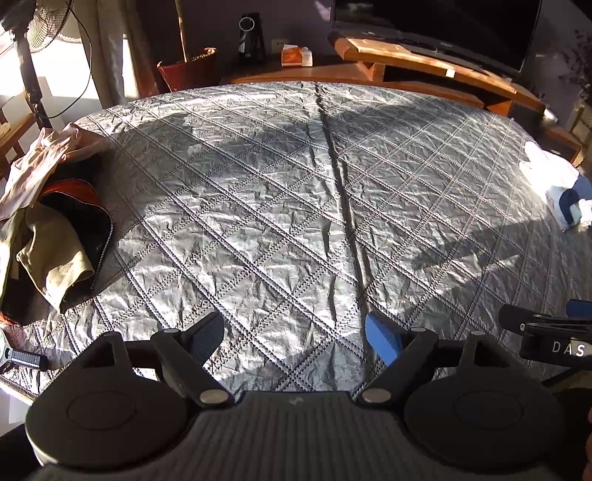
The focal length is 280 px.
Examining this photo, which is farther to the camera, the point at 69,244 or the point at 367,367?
the point at 69,244

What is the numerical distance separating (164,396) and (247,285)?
197mm

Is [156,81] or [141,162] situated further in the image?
[156,81]

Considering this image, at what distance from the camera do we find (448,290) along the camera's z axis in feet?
0.822

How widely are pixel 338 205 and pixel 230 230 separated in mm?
124

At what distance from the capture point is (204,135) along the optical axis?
403 mm

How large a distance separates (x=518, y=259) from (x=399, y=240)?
7.12 inches

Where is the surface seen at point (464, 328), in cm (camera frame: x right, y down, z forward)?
(16.8, 7.6, 22.7)

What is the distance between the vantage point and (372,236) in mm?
288

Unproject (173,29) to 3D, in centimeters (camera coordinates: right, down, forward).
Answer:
(-53.4, -98.3, 82.9)

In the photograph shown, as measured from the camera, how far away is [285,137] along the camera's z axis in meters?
0.396

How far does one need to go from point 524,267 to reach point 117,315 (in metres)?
0.480

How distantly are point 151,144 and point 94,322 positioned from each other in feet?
1.020

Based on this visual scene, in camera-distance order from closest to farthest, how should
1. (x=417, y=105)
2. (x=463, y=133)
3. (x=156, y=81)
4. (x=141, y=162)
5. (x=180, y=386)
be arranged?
(x=180, y=386), (x=141, y=162), (x=463, y=133), (x=417, y=105), (x=156, y=81)

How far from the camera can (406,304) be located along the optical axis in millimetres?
243

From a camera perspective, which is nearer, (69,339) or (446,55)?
(69,339)

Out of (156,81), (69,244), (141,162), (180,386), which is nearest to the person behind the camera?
(180,386)

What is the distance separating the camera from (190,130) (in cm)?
41.7

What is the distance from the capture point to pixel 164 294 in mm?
244

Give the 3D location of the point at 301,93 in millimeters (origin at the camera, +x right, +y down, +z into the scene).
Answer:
(13, -312, 482)

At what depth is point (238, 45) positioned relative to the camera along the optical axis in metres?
0.993

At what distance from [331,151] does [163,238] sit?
0.252 metres

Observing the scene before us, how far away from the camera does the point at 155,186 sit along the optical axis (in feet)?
1.096
